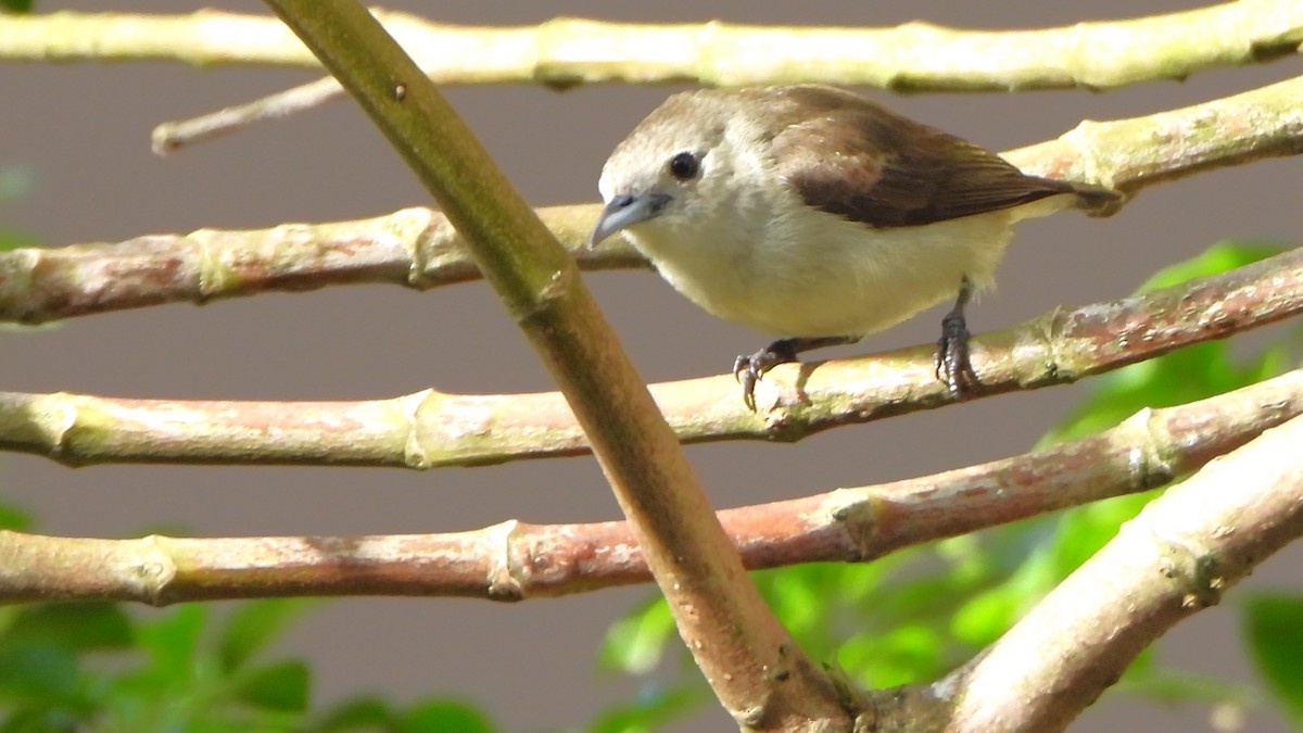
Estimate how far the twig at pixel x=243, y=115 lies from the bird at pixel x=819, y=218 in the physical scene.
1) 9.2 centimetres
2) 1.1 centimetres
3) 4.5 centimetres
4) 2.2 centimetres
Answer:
1
